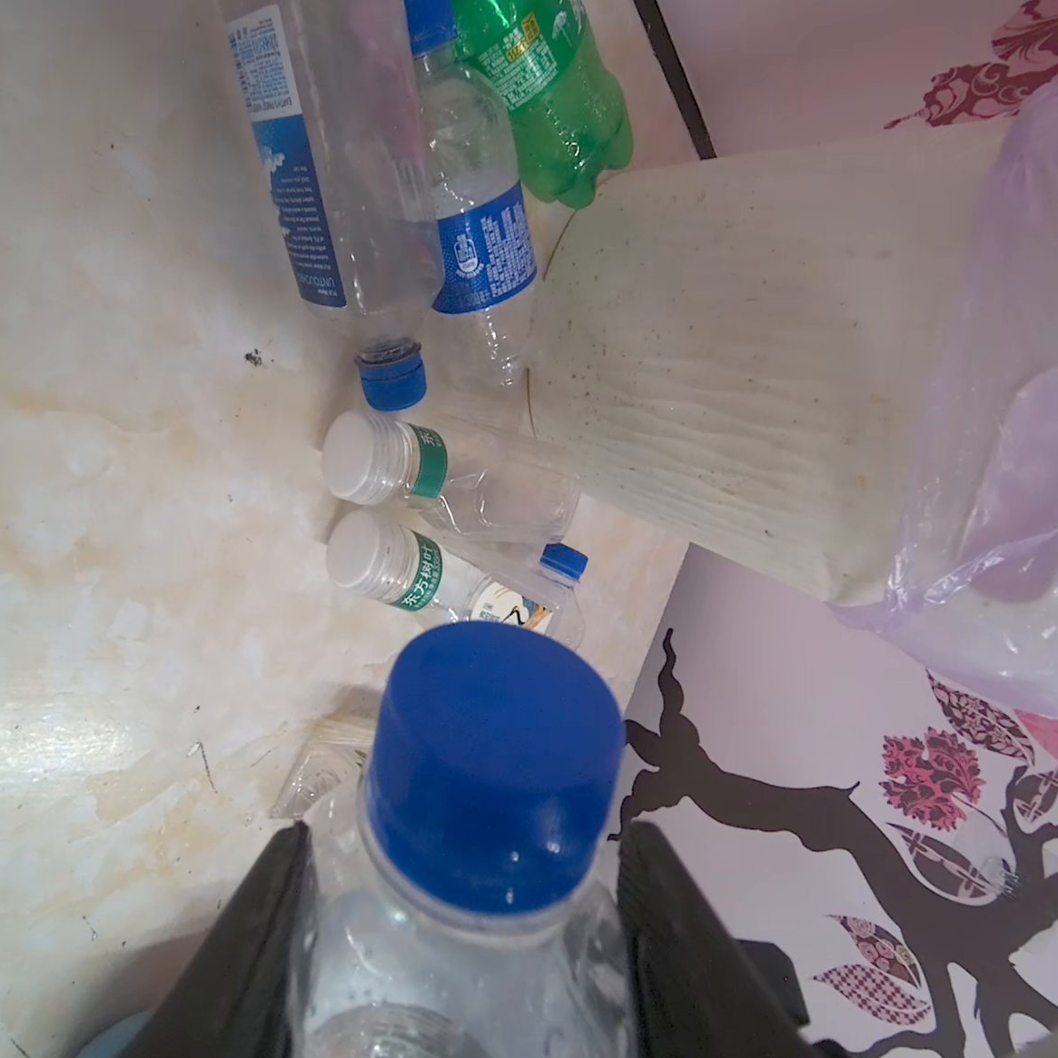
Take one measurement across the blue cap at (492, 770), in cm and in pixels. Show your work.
Real size: about 2.8 cm
Edges: (373, 743), (611, 798)
Size in pixels = sqrt((611 - 373)^2 + (798 - 743)^2) = 244 px
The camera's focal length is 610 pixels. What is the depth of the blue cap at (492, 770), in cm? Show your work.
Depth = focal length * real size / size in pixels = 610 * 2.8 / 244 = 7.0 cm
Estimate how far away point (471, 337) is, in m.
0.30
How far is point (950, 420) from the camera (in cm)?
23.9
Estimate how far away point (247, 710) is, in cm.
31.8
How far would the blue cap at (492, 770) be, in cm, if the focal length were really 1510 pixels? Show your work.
Depth = focal length * real size / size in pixels = 1510 * 2.8 / 244 = 17.3 cm
